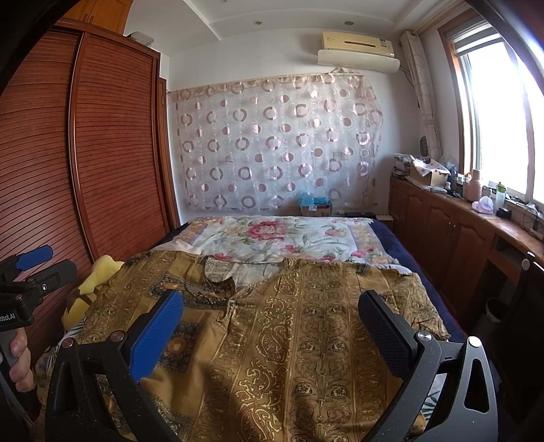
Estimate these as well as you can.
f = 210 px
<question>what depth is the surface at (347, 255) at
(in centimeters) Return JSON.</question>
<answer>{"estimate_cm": 94.3}</answer>
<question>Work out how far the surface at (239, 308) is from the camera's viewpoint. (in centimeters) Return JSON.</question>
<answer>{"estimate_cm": 30.2}</answer>
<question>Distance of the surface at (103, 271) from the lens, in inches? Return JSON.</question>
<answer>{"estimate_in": 20.3}</answer>
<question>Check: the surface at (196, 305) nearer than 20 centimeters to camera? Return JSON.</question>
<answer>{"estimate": false}</answer>
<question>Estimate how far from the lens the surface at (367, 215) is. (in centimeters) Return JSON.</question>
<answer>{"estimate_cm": 198.3}</answer>
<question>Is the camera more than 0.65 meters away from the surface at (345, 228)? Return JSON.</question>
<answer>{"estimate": true}</answer>
